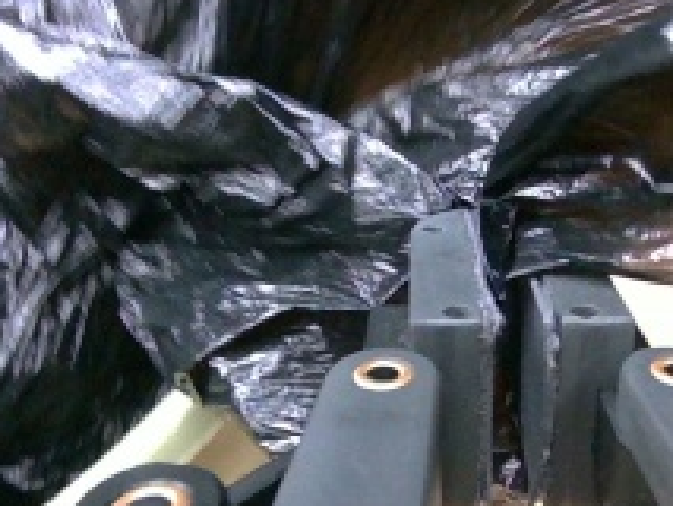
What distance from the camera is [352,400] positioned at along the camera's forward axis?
7.6 centimetres

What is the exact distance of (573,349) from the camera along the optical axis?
0.086 meters

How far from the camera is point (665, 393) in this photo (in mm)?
70

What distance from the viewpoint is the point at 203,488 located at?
0.219 feet

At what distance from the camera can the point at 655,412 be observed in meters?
0.067

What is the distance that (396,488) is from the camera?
61 mm

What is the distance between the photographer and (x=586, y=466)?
0.090 m

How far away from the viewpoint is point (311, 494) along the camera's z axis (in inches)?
2.41
